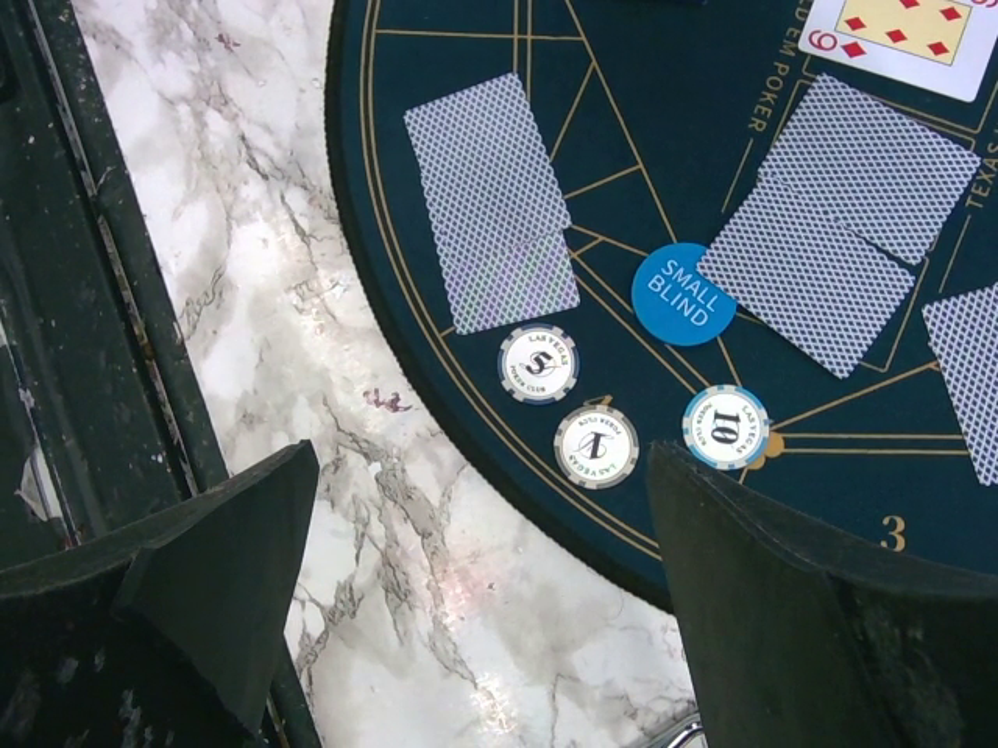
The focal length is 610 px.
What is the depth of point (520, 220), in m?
0.306
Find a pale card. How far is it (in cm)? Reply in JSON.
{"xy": [933, 45], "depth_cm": 29.8}
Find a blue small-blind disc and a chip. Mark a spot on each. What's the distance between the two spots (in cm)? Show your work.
Blue small-blind disc: pixel (680, 307), depth: about 29.2 cm
Chip: pixel (598, 448), depth: about 29.1 cm
Offset across the image: about 7.8 cm
Depth offset = 29.2 - 29.1 = 0.1 cm
Distance = sqrt(offset across the image^2 + depth offset^2) = sqrt(7.8^2 + 0.1^2) = 7.8 cm
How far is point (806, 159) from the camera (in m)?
0.298
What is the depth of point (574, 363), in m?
0.296
